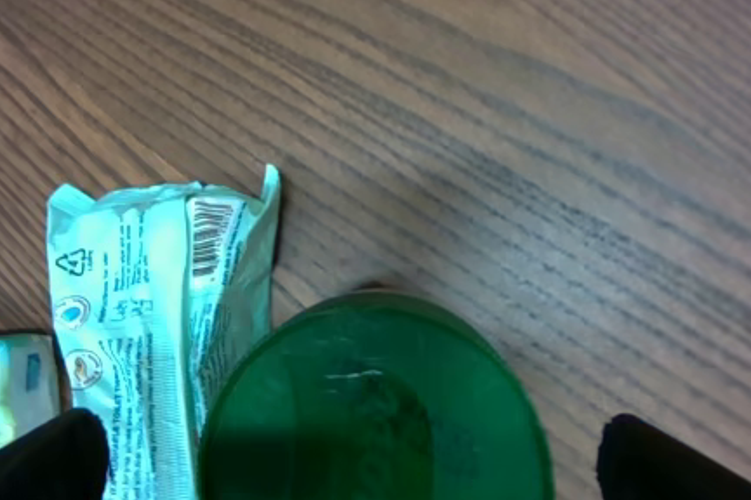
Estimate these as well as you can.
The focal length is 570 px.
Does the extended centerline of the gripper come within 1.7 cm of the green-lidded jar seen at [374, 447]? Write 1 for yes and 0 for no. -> 1
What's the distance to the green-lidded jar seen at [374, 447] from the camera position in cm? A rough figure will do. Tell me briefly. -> The depth is 10 cm.
